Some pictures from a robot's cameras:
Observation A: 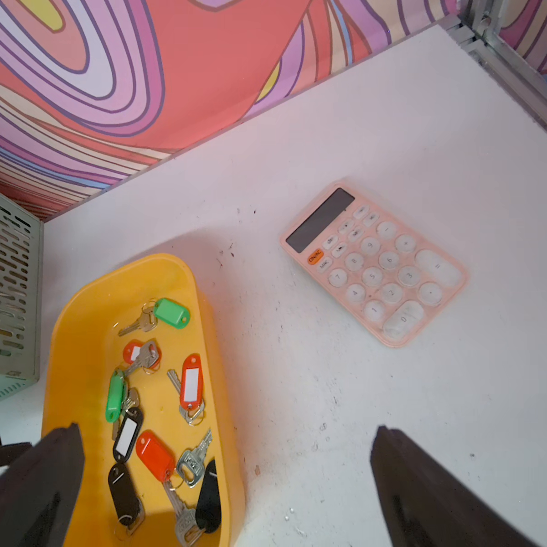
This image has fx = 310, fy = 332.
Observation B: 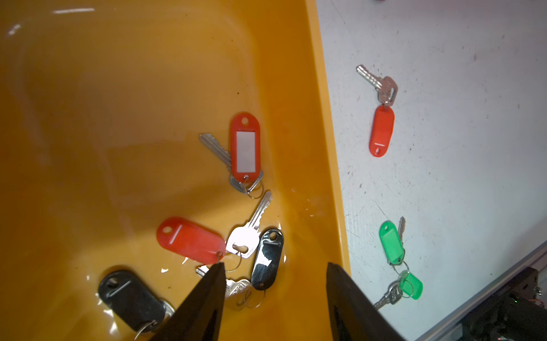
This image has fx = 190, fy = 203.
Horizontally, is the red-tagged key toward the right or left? left
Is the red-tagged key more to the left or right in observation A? left
